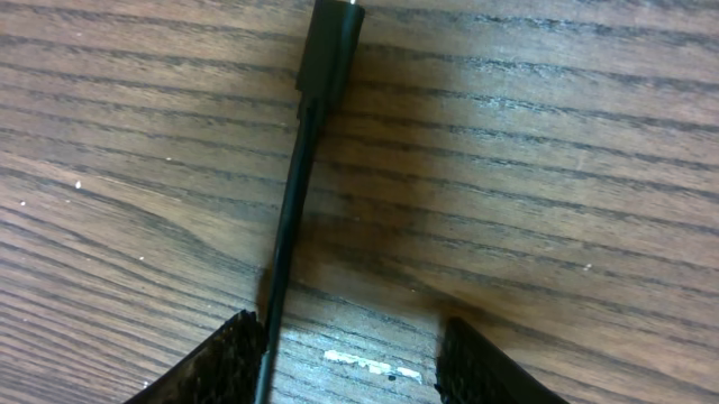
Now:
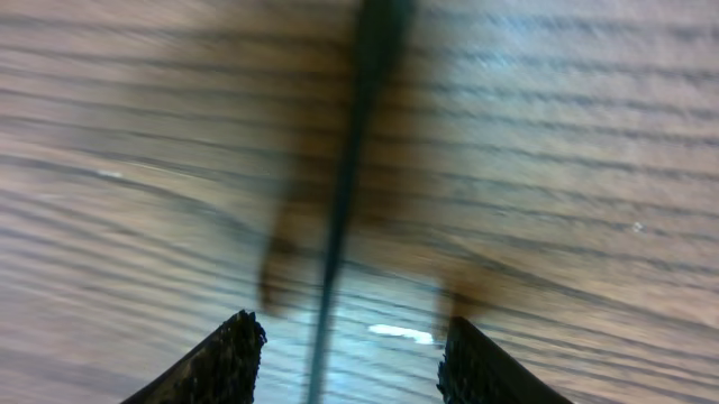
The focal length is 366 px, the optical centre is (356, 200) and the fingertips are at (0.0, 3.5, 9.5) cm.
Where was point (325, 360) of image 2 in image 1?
[273, 381]
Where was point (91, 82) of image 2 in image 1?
[60, 96]
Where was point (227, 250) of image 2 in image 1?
[186, 266]
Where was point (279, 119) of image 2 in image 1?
[242, 142]
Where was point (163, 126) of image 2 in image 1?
[128, 142]
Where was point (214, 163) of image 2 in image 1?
[175, 180]
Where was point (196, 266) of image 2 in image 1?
[156, 280]
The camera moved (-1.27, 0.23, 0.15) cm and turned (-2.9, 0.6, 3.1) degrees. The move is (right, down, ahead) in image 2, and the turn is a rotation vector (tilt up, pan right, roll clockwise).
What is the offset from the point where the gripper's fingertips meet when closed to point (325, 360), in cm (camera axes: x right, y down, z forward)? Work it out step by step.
Match in image 1: (273, 381)
Lens distortion: small
With the camera's turn undone = (273, 381) rotated by (2.9, -0.6, -3.1) degrees = (280, 363)
Shift in x = 280 - 325 = -45 px
Pixels from centre = 280 - 356 = -76 px
Depth = (focal length * move right - pixels from centre * move ahead) / shift = (366 * (-1.27) - (-76) * 0.15) / (-45) = (-464.82 - (-11.4)) / (-45) = -453.42 / (-45) = 10.1 cm
Right of the camera = (x - centre x) * depth / focal length = (325 - 356) * 10.1 / 366 = -0.9 cm
Down from the camera = (y - centre y) * depth / focal length = (360 - 200) * 10.1 / 366 = 4.4 cm
Offset = (right, down, depth) - fingertips = (-0.9, 4.4, 10.1) - (0.0, 3.5, 9.5) = (-0.9, 0.9, 0.6) cm
Would the fingertips close on that exact spot? maybe
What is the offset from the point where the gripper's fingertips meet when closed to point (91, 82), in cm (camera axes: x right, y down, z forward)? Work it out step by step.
Match in image 1: (60, 96)
Lens distortion: small
With the camera's turn undone = (60, 96) rotated by (2.9, -0.6, -3.1) degrees = (43, 91)
Shift in x = 43 - 91 = -48 px
Pixels from centre = 43 - 356 = -313 px
Depth = (focal length * move right - pixels from centre * move ahead) / shift = (366 * (-1.27) - (-313) * 0.15) / (-48) = (-464.82 - (-46.95)) / (-48) = -417.87 / (-48) = 8.7 cm
Right of the camera = (x - centre x) * depth / focal length = (91 - 356) * 8.7 / 366 = -6.3 cm
Down from the camera = (y - centre y) * depth / focal length = (82 - 200) * 8.7 / 366 = -2.8 cm
Offset = (right, down, depth) - fingertips = (-6.3, -2.8, 8.7) - (0.0, 3.5, 9.5) = (-6.3, -6.3, -0.8) cm
Would the fingertips close on that exact spot? no
